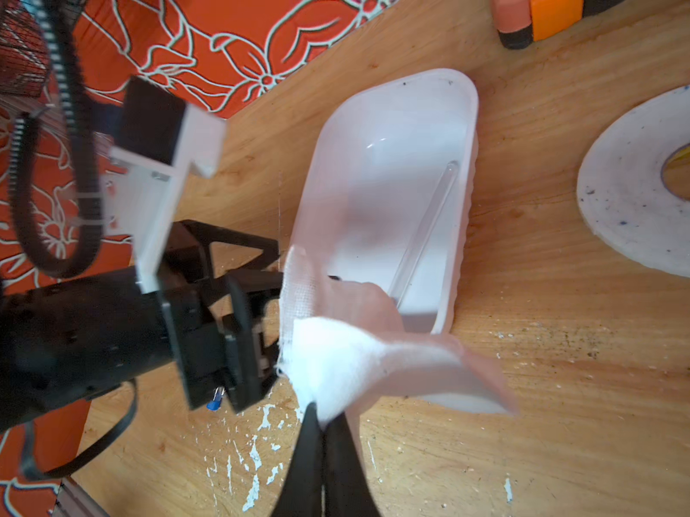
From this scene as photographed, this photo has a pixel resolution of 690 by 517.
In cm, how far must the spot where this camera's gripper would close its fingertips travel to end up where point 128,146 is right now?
13.1

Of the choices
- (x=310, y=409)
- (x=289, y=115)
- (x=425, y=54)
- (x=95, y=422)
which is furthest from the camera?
(x=95, y=422)

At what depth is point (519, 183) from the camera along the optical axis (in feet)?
0.85

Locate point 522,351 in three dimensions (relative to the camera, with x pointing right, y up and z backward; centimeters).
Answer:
(13.2, -6.5, -22.9)

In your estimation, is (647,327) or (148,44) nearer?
(647,327)

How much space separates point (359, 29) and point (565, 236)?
0.41 m

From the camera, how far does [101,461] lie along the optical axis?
52.5cm

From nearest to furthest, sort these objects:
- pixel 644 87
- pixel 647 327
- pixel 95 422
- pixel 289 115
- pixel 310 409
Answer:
1. pixel 310 409
2. pixel 647 327
3. pixel 644 87
4. pixel 289 115
5. pixel 95 422

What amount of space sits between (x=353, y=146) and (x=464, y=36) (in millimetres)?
166

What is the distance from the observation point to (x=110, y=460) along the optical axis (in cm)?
50.6

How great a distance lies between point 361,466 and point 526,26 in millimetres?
349

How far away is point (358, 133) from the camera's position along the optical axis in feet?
1.14

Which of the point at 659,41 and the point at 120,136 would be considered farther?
the point at 659,41

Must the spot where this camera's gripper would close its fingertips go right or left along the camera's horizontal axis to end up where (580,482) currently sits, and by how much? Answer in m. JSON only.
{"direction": "right", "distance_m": 0.152}

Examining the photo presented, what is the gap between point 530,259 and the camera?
0.791ft

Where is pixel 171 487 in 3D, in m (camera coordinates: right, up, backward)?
(-0.246, -0.302, -0.399)

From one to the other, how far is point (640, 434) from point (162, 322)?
0.930ft

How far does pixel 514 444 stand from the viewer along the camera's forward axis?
0.708ft

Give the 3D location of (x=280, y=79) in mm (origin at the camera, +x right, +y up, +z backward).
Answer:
(-131, 335, -567)

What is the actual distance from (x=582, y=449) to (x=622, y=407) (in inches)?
1.36

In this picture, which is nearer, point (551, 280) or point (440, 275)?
point (551, 280)

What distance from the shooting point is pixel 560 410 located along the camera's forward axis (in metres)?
0.21

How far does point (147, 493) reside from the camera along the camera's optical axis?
0.42 meters

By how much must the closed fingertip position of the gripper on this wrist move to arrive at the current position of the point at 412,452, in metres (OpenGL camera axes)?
(0.061, -0.102, -0.153)

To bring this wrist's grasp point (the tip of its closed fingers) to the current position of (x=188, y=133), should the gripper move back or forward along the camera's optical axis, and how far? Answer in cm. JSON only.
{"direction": "forward", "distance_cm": 3.5}

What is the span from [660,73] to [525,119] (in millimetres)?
82

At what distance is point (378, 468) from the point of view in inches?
10.22
